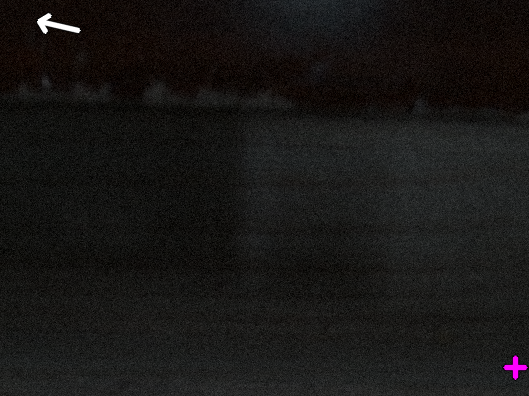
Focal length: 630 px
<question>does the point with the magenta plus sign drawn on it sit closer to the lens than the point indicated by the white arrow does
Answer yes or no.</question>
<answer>No.</answer>
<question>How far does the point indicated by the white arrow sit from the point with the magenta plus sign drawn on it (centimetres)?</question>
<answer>11.5</answer>
